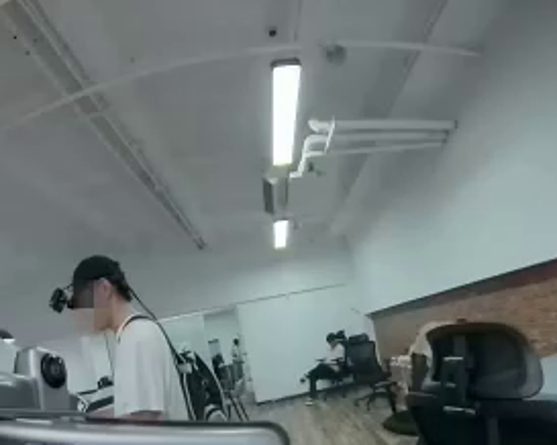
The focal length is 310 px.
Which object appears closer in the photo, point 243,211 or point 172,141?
point 172,141

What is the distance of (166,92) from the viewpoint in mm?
2820

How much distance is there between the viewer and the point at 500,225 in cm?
224.8

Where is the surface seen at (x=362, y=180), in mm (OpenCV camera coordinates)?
(1151, -614, 4398)

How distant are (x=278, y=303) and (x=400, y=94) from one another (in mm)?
4408

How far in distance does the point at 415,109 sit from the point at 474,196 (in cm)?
104.7

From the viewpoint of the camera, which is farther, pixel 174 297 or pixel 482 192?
pixel 174 297

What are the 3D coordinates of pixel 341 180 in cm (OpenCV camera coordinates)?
(91.6, -63.4, 466.6)

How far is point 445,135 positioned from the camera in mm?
2886

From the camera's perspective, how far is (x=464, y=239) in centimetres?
275.7

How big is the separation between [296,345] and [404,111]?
4527 millimetres

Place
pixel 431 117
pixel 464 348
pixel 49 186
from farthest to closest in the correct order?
pixel 49 186, pixel 431 117, pixel 464 348

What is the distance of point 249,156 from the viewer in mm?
4021

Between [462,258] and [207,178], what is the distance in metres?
3.272

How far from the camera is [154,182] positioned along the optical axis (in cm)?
383.5

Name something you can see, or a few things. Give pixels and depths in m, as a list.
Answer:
- black office chair (509, 429): 0.474 m

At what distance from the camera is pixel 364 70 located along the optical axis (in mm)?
2790

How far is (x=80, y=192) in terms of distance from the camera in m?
3.942
